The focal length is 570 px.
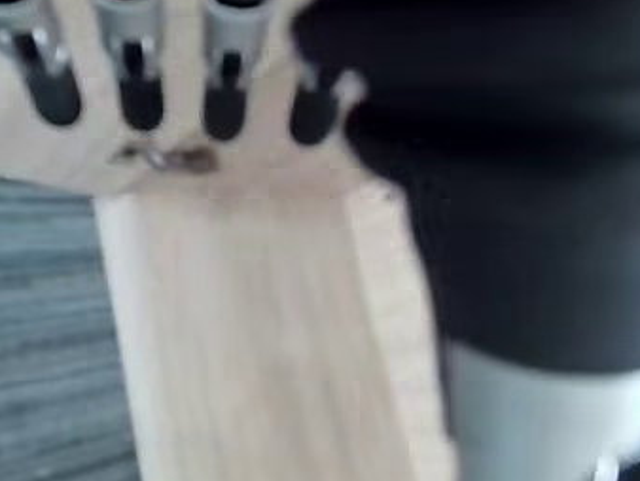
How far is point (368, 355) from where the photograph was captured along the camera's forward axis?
784 millimetres

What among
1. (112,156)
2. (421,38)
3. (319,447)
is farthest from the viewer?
(319,447)

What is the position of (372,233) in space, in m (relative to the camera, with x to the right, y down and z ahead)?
(0.069, -0.011, 0.801)

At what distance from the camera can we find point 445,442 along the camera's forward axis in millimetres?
755

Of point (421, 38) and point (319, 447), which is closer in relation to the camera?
point (421, 38)

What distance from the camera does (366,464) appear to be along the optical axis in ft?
2.40

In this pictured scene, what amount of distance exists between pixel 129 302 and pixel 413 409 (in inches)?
15.77

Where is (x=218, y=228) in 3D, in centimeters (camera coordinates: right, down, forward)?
(-11.8, -1.7, 66.3)

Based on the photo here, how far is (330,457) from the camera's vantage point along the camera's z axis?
695 millimetres

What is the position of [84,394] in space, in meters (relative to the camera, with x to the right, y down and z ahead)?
(-0.245, 0.161, 0.569)

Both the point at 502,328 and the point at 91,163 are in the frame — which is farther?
the point at 91,163

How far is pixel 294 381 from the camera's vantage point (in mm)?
685

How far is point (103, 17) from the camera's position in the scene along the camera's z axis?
128 millimetres

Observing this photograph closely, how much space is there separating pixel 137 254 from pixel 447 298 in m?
0.57

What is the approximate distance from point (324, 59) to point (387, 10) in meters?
0.01

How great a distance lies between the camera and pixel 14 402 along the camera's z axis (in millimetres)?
519

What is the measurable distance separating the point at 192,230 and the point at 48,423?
0.828 ft

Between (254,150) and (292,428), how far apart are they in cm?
32.6

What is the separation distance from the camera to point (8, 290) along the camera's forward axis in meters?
0.54

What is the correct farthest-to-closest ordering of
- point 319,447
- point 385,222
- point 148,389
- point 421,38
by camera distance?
1. point 385,222
2. point 319,447
3. point 148,389
4. point 421,38

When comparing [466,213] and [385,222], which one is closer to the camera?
[466,213]

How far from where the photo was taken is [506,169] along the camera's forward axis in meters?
0.05

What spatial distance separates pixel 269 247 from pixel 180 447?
10.31 inches
